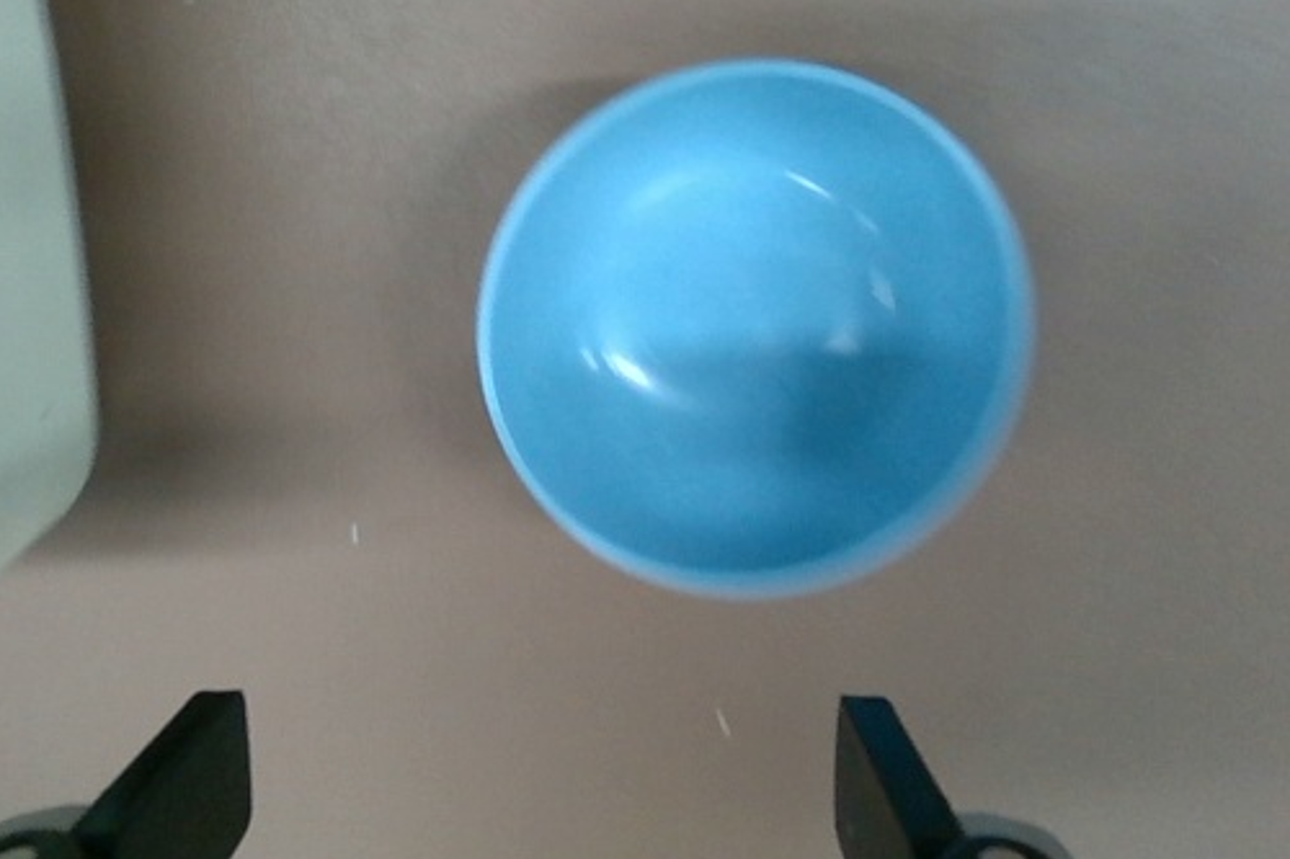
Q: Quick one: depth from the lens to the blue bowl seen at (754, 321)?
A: Approx. 281 mm.
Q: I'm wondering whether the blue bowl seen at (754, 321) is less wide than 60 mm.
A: No.
